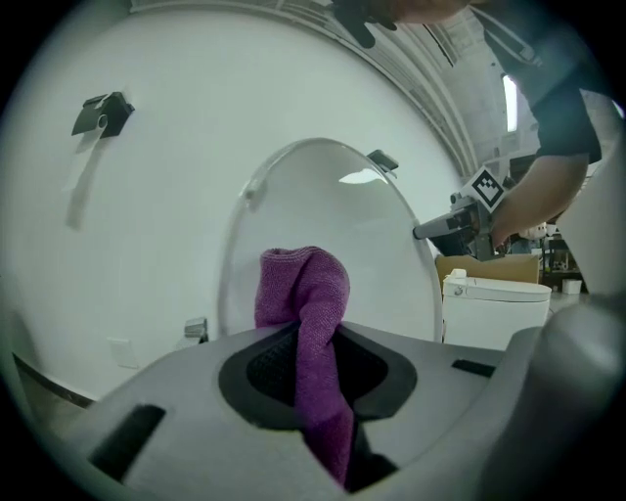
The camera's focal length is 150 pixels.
the point at (306, 114) camera depth: 48.0 cm
the point at (308, 369) range from camera: 7.4 cm
measured depth of the point at (333, 312): 9.2 cm
line length the point at (333, 312) to the point at (335, 287): 1.7 cm
far object the point at (201, 215) vs the point at (335, 287): the point at (201, 215)
measured depth of the point at (444, 266): 94.5 cm
the point at (444, 266) to the point at (201, 215) straight line: 149.4 cm
camera-to-point at (427, 140) distance: 125.4 cm
